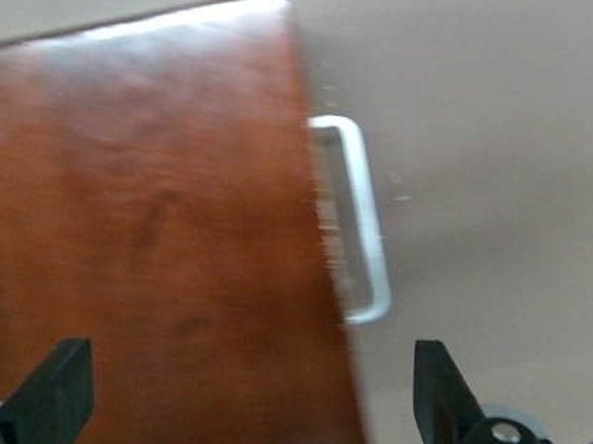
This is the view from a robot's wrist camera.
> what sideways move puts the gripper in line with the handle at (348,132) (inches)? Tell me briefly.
2.8 inches to the right or so.
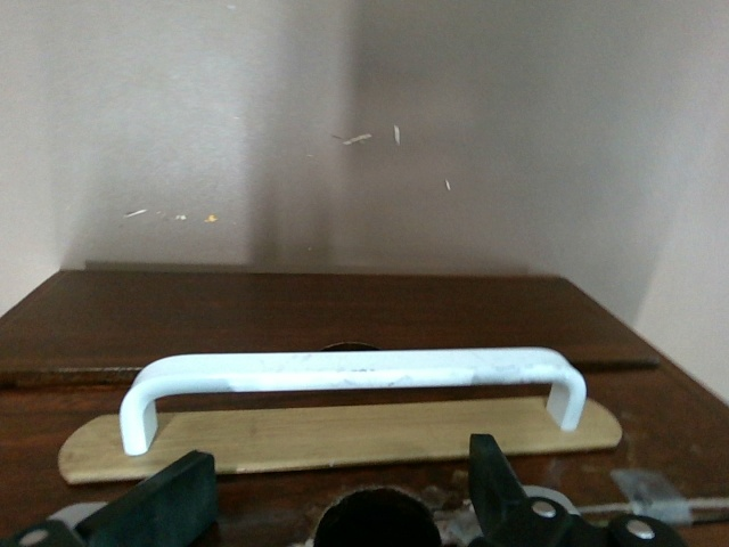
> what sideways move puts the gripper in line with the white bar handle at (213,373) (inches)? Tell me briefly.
1.5 inches to the left or so.
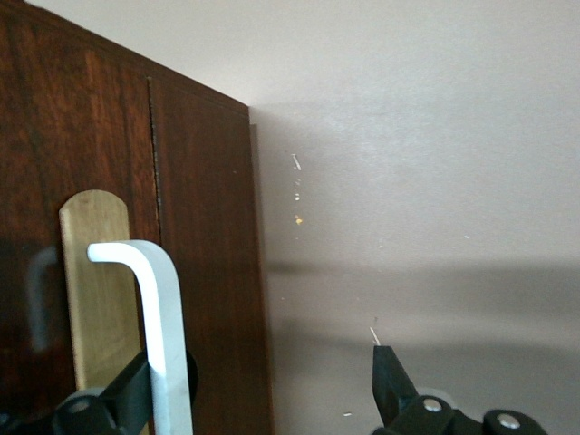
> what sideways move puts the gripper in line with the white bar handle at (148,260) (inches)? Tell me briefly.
1.7 inches to the left or so.
